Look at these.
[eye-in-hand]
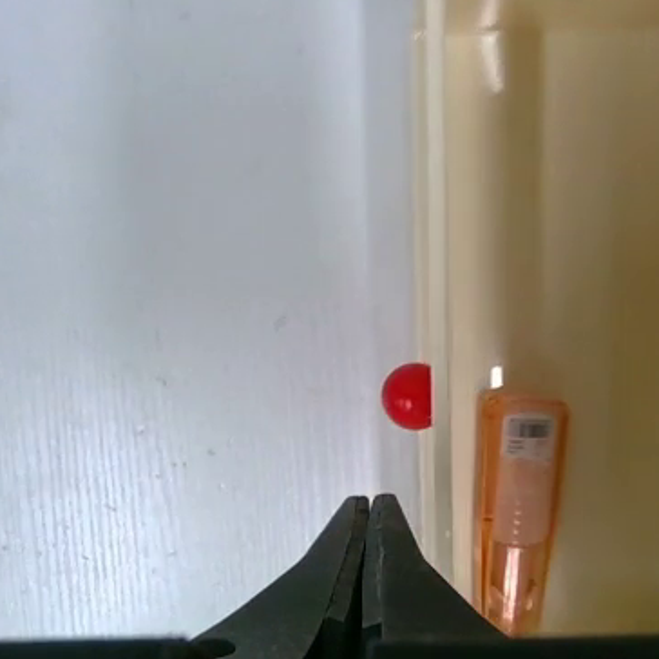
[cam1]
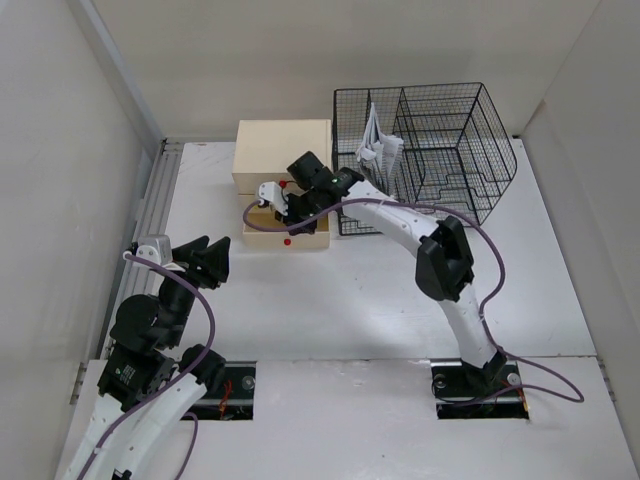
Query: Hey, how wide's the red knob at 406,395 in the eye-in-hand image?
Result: 1.5 cm
